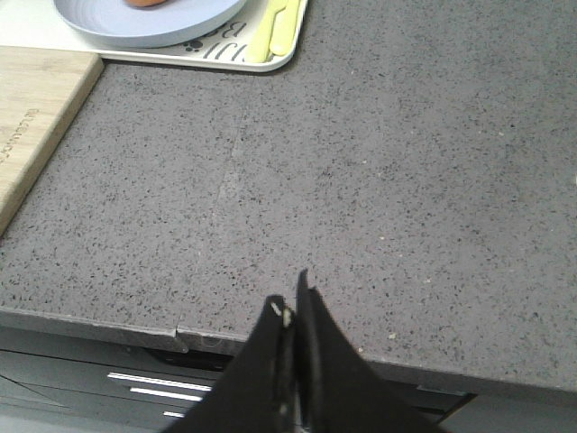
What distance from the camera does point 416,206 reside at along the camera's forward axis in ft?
1.125

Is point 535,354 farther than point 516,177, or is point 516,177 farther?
point 516,177

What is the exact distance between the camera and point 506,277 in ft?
1.006

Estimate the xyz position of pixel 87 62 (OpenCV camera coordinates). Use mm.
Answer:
(-194, -140, 437)

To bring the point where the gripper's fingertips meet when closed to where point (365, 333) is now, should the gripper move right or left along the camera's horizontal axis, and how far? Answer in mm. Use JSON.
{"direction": "right", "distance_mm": 49}

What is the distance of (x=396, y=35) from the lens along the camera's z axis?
1.533ft

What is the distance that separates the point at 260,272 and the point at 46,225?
6.86 inches

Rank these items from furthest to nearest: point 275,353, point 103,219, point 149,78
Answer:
point 149,78
point 103,219
point 275,353

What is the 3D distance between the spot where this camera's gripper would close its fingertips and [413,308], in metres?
0.201

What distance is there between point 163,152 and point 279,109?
0.367ft

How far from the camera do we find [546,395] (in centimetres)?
27.3

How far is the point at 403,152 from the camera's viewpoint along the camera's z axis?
37.5 cm

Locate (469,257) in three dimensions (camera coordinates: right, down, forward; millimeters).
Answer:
(130, 36, 316)

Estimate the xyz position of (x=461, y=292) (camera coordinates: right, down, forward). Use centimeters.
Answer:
(11.9, 5.8, 30.2)

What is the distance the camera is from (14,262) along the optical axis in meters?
0.332

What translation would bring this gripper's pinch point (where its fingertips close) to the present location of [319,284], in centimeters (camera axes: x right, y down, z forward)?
(2.1, 2.3, 19.3)

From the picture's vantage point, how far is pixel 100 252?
0.334 metres

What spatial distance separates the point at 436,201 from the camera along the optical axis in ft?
1.132

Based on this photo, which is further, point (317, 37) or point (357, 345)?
point (317, 37)

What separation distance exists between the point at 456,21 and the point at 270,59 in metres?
0.206

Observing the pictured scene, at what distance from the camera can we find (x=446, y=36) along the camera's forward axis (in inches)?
18.21

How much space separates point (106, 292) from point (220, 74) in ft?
0.784

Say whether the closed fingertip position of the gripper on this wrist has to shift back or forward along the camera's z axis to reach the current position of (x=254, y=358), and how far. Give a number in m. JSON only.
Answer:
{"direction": "back", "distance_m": 0.034}

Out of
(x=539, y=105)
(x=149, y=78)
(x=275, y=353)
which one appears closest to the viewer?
(x=275, y=353)

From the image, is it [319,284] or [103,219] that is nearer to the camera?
[319,284]

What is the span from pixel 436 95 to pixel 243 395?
39.5cm

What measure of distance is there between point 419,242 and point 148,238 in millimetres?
203
